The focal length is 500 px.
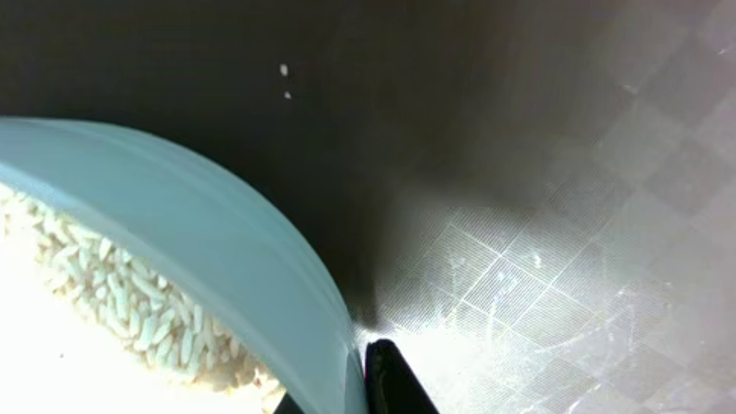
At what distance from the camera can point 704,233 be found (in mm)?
96

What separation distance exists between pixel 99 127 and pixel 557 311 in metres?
0.094

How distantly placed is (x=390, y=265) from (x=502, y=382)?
0.039 m

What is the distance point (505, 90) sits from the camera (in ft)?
0.279

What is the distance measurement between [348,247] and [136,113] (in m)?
0.047

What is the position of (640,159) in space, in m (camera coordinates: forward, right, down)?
(0.090, 0.049, -0.009)

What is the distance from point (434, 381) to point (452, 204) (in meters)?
0.043

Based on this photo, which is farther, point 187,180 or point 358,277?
point 358,277

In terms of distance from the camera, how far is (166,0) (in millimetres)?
80

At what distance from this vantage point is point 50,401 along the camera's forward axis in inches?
4.15

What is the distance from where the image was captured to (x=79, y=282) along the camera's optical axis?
0.094 m

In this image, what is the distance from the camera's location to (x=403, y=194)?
0.093m

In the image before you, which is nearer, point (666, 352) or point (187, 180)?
point (187, 180)

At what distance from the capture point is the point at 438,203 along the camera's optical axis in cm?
9.4

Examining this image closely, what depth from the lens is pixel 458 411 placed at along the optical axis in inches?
4.53

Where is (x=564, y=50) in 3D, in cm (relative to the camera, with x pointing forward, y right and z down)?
(8.2, 3.3, -2.6)

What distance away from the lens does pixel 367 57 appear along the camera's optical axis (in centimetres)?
8.3

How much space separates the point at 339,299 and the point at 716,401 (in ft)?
0.287

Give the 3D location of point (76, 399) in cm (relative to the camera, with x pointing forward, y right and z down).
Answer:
(10.5, -6.3, 4.2)
